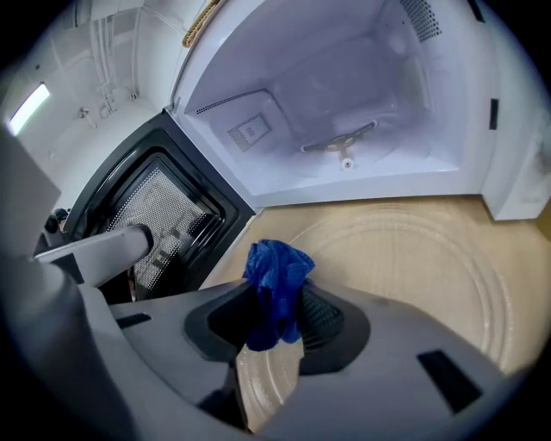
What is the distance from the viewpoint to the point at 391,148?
12.9cm

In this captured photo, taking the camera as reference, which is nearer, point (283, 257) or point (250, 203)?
point (283, 257)

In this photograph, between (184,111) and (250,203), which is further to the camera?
(250,203)

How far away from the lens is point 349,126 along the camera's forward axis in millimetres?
240

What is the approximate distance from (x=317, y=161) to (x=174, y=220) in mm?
259

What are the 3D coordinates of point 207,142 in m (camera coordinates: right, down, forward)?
(-0.107, -0.117, 0.171)

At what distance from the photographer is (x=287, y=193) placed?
192mm

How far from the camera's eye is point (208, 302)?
0.202 feet

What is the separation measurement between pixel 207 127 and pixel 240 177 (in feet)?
0.326

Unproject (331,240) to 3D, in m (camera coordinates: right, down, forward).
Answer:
(0.064, 0.026, 0.144)

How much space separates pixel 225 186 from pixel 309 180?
0.455 feet

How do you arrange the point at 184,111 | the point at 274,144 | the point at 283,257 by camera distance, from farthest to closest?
the point at 274,144 > the point at 184,111 > the point at 283,257

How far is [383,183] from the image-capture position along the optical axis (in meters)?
0.110

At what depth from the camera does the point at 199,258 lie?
0.647ft

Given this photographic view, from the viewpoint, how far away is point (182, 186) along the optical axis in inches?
6.93

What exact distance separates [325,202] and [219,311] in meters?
0.181

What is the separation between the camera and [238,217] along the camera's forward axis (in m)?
0.234

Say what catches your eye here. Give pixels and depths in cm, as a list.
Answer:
- blue cloth (274, 289): 8.8 cm
